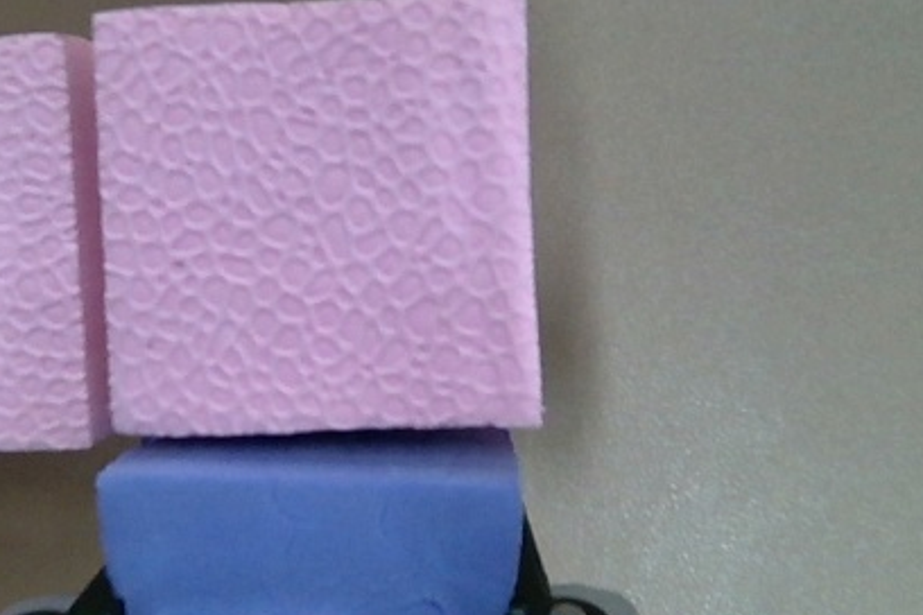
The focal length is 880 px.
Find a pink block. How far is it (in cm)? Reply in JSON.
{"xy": [313, 161], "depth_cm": 12.0}
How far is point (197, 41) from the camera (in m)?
0.122
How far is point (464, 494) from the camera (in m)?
0.118
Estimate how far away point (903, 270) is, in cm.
17.1
